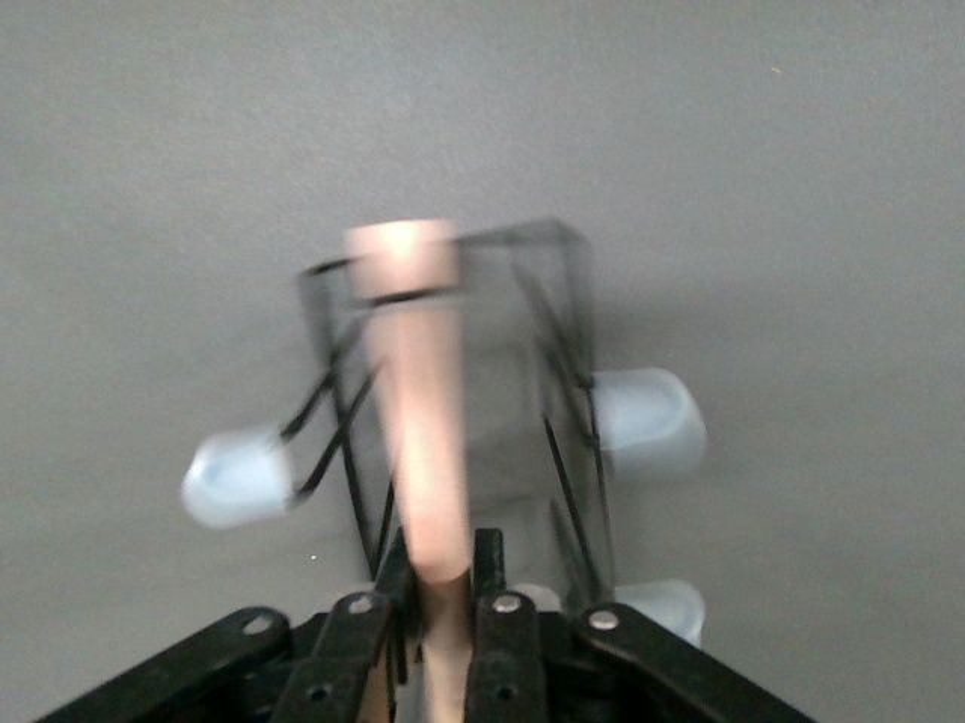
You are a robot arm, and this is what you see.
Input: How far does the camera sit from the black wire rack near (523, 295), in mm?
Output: 291 millimetres
